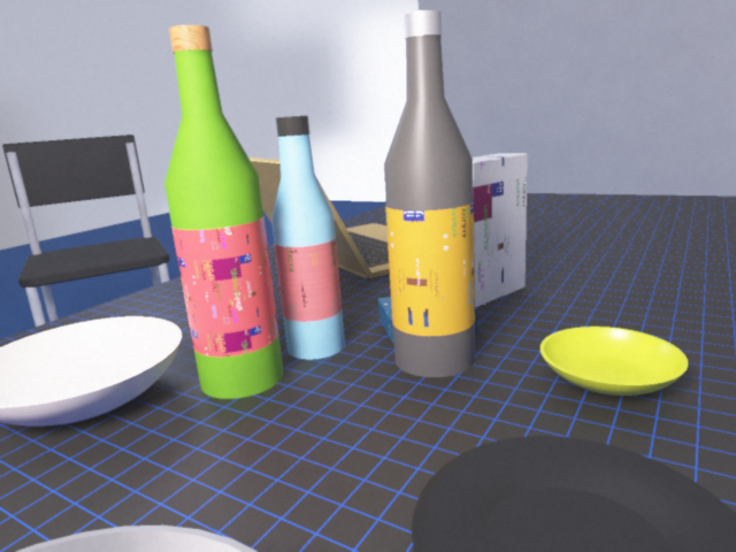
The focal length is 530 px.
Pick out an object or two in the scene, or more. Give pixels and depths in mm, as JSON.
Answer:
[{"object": "bowl", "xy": [613, 360], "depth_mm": 471}, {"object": "bottle", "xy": [220, 235], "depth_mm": 421}]

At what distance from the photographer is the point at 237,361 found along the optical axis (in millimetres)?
453

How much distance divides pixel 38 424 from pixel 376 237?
0.654 m

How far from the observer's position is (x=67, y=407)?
0.396 meters

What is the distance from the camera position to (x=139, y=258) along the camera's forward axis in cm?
174.6

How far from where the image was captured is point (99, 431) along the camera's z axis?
1.394 ft

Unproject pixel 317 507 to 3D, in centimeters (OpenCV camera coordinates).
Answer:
(-3.1, 14.2, 32.5)

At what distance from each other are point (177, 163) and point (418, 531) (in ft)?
1.031

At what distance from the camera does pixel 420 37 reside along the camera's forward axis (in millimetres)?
414

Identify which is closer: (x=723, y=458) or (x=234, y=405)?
(x=723, y=458)

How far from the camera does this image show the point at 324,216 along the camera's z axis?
497 millimetres

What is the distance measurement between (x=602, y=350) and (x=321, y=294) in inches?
10.40

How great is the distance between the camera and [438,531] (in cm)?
28.3

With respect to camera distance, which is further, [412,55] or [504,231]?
[504,231]

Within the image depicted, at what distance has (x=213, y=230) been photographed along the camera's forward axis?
419 millimetres

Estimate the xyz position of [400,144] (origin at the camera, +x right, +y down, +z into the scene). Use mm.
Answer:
(27, -107, 432)

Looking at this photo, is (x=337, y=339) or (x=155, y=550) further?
(x=337, y=339)
